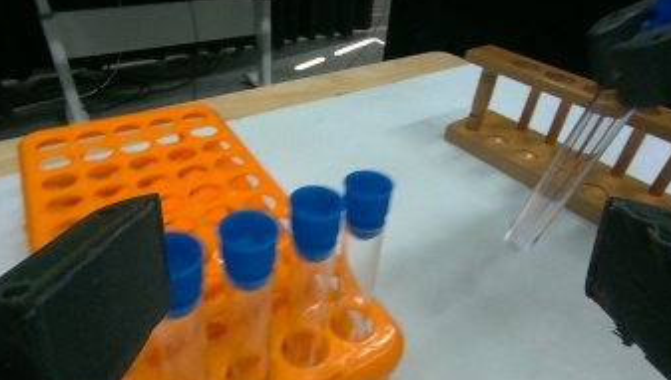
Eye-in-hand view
(1) Tell me the distance between the camera and the spot at [480, 331].
A. 9.4 inches
B. 6.3 inches
C. 4.3 inches
Solution: A.
(2) What's the z-distance of the spot at [377, 369] from the camera?
A. 6.6 inches
B. 27.4 inches
C. 3.2 inches
D. 13.4 inches
Solution: A.
(3) Which sits in front relative to the camera, the spot at [369, 251] or the spot at [178, 293]?
A. the spot at [369, 251]
B. the spot at [178, 293]
Solution: B.
(4) How long would a straight line from the spot at [369, 251] to the spot at [377, 369] be?
A. 2.0 inches
B. 1.4 inches
Solution: A.
(5) Give the 3D distance separating the spot at [178, 293] and the spot at [369, 108].
A. 14.6 inches
B. 9.3 inches
Solution: A.
(6) Estimate how far from the lens the spot at [94, 255] is.
A. 4.5 inches
B. 2.5 inches
C. 1.4 inches
Solution: B.
(7) How far back from the lens is the spot at [44, 237]?
A. 4.7 inches
B. 13.8 inches
C. 2.7 inches
D. 8.0 inches
Solution: D.
(8) What distance is the spot at [369, 108] from the camera at?
A. 37.7 inches
B. 17.8 inches
Solution: B.
